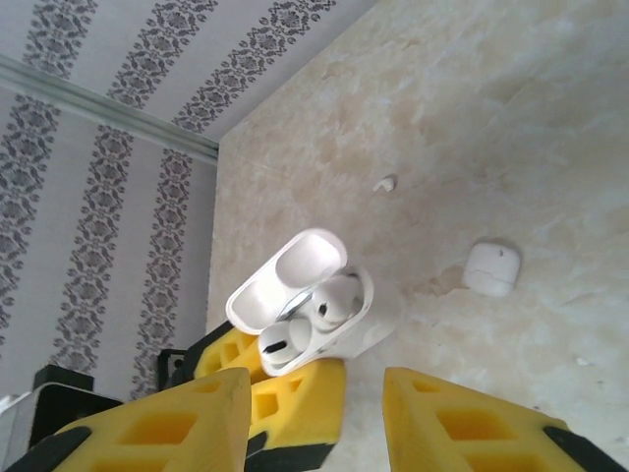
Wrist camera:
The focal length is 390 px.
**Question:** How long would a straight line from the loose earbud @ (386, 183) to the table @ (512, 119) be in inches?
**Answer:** 5.9 inches.

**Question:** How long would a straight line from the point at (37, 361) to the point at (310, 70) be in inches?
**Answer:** 25.8 inches.

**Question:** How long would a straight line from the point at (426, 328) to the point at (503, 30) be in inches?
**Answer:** 12.5 inches.

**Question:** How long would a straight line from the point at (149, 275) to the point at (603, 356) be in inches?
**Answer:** 28.7 inches.

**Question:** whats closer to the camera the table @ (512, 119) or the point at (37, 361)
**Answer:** The table @ (512, 119).

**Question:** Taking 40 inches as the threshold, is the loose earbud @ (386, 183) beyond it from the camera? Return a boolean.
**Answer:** False

